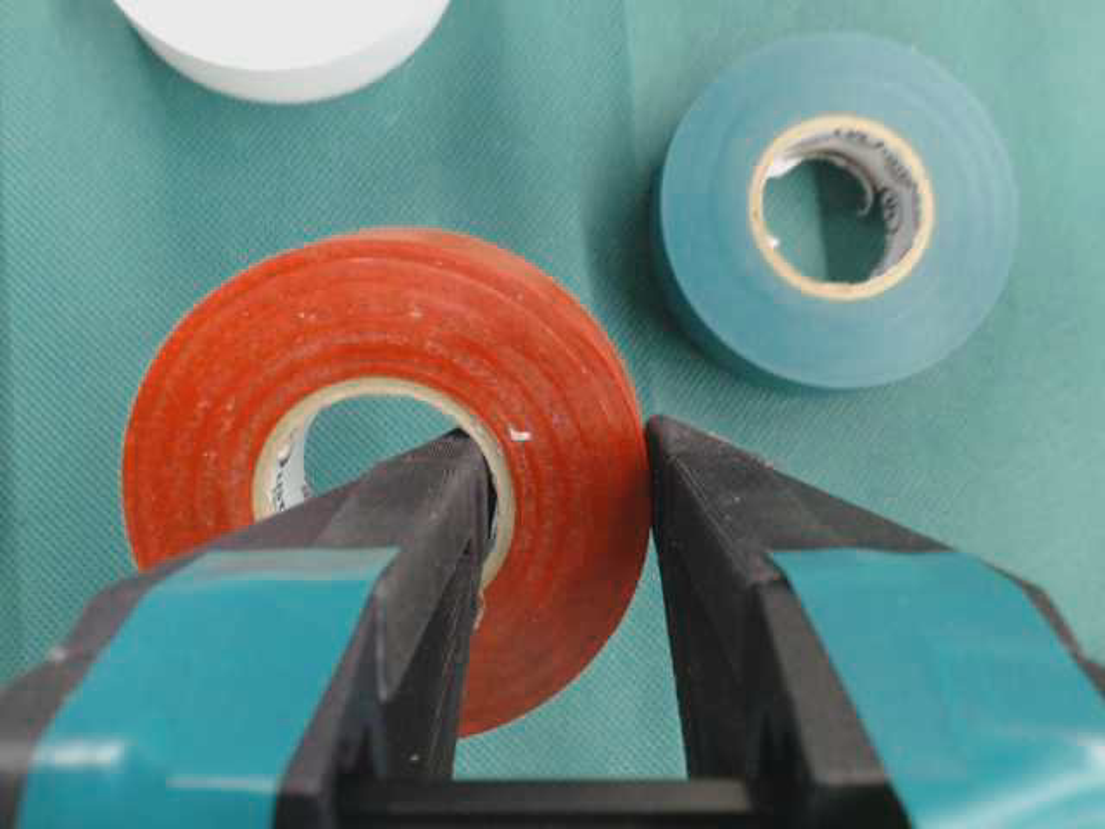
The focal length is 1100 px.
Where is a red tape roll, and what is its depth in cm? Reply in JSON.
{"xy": [439, 318], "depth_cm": 13.1}
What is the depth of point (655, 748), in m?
0.22
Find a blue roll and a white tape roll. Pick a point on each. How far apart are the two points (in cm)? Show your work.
Blue roll: at (857, 102), depth ~ 21.5 cm
White tape roll: at (254, 50), depth ~ 20.8 cm
Difference in the image plane ~ 11.7 cm
Depth difference = 21.5 - 20.8 = 0.7 cm
Distance = sqrt(difference in the image plane**2 + depth difference**2) = sqrt(11.7**2 + 0.7**2) = 11.7 cm
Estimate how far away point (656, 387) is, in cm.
22.6
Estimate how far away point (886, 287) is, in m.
0.21
